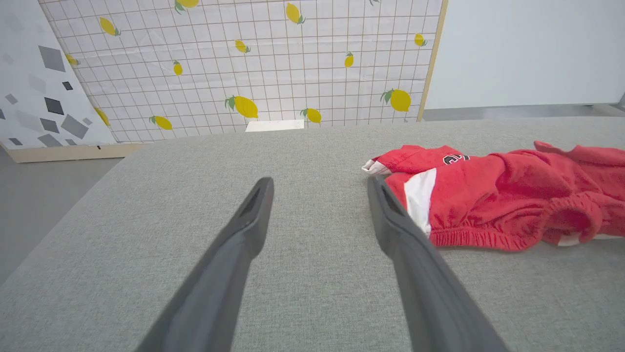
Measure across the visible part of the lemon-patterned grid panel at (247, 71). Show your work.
Physical span ~ 126.2 cm
Opposite edges: (73, 71), (428, 71)
Span in pixels = 428 - 73 = 355 px
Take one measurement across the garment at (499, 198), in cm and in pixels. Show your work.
Physical span ~ 9.1 cm
Opposite edges: (498, 152), (501, 250)
Span in pixels = sqrt((501 - 498)**2 + (250 - 152)**2) = 98 px
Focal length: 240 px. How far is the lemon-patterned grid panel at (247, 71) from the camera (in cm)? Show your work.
Depth = focal length * physical span / span in pixels = 240 * 126.2 / 355 = 85.3 cm
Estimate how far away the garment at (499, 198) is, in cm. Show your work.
Depth = focal length * physical span / span in pixels = 240 * 9.1 / 98 = 22.3 cm
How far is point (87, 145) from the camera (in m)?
0.989
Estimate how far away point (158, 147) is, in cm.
41.9
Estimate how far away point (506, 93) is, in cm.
109.9
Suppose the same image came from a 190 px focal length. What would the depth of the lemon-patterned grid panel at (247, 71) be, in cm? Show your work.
Depth = focal length * physical span / span in pixels = 190 * 126.2 / 355 = 67.5 cm
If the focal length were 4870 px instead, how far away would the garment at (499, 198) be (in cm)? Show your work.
Depth = focal length * physical span / span in pixels = 4870 * 9.1 / 98 = 452.2 cm
